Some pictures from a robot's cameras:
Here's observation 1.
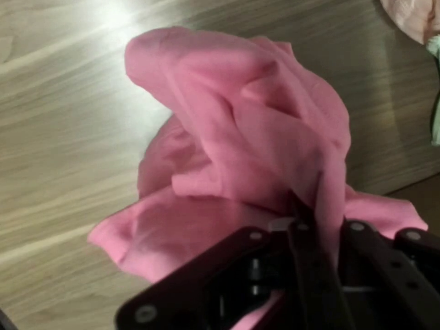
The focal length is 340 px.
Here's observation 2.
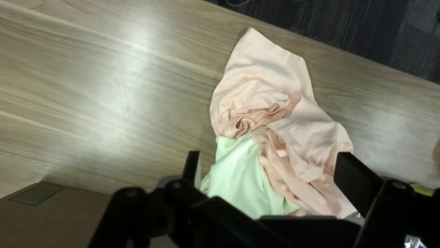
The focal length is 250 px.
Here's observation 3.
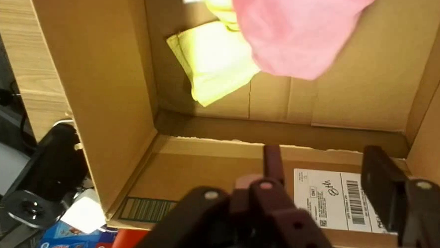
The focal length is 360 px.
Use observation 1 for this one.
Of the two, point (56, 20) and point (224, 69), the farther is point (56, 20).
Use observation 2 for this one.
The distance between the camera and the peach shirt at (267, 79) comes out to 43.0 centimetres.
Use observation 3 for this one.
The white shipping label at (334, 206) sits 50.4 centimetres from the camera.
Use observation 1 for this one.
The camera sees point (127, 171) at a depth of 35.4 centimetres.
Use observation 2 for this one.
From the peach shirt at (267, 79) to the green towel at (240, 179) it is 17.4 centimetres.
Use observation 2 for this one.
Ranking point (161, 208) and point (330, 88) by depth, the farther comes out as point (330, 88).
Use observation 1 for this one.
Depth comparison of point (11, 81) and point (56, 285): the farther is point (56, 285).
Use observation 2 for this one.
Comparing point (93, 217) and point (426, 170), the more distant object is point (426, 170).
